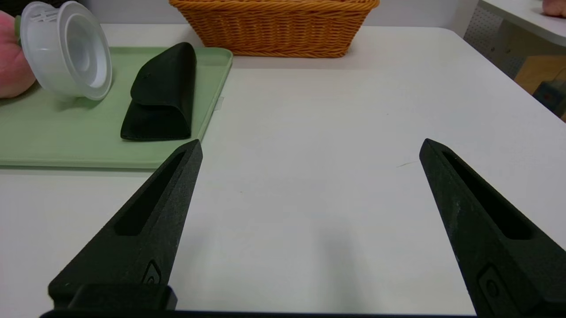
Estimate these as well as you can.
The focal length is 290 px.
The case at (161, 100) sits 273 millimeters from the camera.
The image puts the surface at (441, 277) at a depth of 187 millimeters.
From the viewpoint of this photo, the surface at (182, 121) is 282 millimeters away.
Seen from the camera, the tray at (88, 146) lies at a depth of 282 millimeters.
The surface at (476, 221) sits 80 millimeters from the camera.
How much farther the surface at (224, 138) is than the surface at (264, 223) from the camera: 77 millimeters.
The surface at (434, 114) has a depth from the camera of 329 millimeters.
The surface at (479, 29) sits 822 millimeters from the camera.
